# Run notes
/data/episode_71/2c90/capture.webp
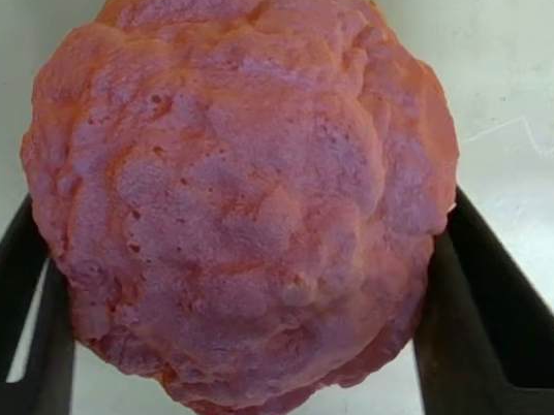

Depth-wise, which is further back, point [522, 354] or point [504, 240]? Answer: point [504, 240]
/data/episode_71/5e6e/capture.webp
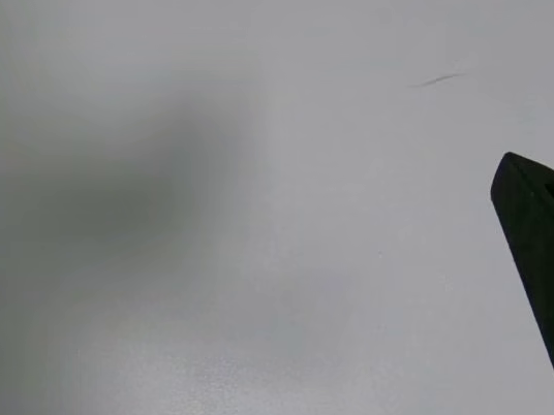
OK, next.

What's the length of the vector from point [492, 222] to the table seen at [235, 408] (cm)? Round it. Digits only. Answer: 12
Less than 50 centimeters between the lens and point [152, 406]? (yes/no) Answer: Yes.
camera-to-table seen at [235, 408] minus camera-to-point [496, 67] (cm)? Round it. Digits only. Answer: -4
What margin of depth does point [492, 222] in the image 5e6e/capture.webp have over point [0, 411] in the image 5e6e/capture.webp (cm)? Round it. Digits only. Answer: 6
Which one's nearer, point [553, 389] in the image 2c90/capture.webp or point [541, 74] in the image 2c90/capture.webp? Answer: point [553, 389] in the image 2c90/capture.webp
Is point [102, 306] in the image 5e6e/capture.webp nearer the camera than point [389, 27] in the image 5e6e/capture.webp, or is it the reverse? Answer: point [102, 306] in the image 5e6e/capture.webp
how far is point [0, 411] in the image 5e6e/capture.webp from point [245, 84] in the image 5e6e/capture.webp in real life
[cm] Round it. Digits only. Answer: 14
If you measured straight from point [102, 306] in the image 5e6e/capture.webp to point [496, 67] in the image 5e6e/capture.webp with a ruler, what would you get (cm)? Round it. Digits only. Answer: 18
